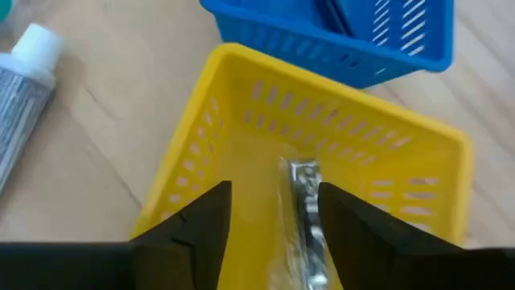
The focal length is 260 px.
Prompt: how far from the yellow slotted plastic bin at pixel (269, 112) are the gripper tips right now
(A) 4.0cm
(B) 1.0cm
(C) 8.2cm
(D) 2.0cm
Response: A

